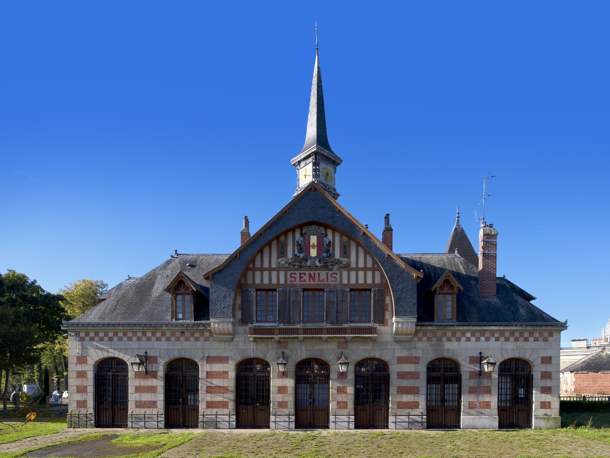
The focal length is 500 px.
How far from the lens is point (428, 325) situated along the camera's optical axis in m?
23.2

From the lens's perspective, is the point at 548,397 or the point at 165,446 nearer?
the point at 165,446

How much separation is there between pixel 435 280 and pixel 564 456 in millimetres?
9993

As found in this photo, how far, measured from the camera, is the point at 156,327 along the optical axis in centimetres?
2333

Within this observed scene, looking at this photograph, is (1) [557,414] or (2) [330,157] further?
(2) [330,157]

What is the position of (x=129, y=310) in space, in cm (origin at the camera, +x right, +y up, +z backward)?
(-857, -398, -2436)

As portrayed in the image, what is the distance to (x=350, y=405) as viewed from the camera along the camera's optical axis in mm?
23061

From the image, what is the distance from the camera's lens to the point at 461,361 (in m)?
23.3

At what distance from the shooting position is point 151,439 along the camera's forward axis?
2027 centimetres

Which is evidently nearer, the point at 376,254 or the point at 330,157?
the point at 376,254

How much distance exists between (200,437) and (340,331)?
7.55 metres

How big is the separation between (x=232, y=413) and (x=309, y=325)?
542cm

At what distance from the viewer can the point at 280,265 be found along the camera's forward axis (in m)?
23.7

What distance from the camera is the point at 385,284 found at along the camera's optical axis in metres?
23.5

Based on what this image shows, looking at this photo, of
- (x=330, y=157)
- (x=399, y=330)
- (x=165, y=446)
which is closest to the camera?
(x=165, y=446)

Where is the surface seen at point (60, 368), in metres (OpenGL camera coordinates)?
(-31.56, -18.07, -64.36)

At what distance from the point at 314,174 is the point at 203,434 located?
15.4m

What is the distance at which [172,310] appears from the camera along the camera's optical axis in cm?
2379

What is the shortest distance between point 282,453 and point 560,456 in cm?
976

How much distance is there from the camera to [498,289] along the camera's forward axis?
2524 centimetres

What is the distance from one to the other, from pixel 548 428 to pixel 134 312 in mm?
20259

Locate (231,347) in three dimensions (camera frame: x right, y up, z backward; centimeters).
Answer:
(-345, -557, -2336)

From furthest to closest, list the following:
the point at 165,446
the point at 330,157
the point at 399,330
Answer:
the point at 330,157 → the point at 399,330 → the point at 165,446
